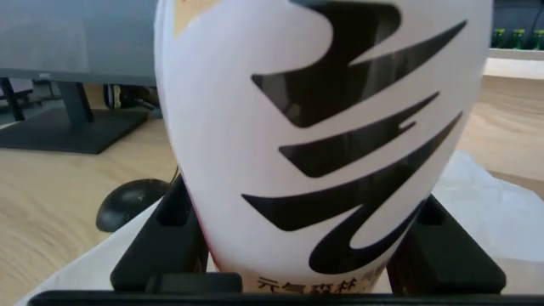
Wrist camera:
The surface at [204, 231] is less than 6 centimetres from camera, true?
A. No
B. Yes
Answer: A
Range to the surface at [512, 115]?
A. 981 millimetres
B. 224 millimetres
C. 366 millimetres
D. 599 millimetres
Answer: C
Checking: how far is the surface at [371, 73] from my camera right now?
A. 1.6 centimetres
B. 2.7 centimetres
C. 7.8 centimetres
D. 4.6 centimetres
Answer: D
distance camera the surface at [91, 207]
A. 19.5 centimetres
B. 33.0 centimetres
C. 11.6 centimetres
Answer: B
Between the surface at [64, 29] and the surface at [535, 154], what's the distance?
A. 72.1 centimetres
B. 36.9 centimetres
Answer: A
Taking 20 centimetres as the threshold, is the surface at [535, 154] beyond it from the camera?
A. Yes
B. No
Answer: A
